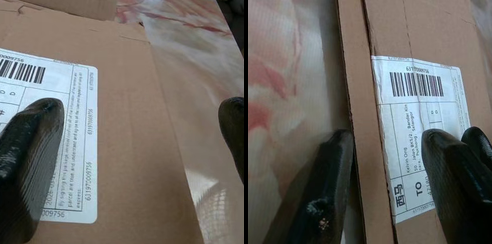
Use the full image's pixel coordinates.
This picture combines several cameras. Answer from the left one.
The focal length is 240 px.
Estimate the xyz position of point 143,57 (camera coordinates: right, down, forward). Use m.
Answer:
(0.016, -0.051, 0.186)

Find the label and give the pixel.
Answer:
(6, 117)

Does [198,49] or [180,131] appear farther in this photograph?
[198,49]

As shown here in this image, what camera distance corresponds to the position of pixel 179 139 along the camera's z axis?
14.5 cm

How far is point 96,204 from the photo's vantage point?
0.10 m

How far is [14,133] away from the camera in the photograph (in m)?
0.06

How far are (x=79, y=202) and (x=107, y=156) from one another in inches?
1.03

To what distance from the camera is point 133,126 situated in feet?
0.43

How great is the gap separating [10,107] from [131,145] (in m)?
0.06

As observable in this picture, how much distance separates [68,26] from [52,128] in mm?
129

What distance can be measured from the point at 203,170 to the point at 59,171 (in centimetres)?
7.8

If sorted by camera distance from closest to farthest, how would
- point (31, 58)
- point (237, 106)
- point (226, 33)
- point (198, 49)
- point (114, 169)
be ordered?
point (237, 106)
point (114, 169)
point (31, 58)
point (198, 49)
point (226, 33)

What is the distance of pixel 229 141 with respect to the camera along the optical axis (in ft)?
0.32

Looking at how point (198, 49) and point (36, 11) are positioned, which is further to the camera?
point (198, 49)

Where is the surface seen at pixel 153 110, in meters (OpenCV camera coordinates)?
(0.019, -0.007, 0.146)

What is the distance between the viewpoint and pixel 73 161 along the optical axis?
0.346 feet

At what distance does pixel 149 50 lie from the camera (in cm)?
19.8

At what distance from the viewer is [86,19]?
200mm
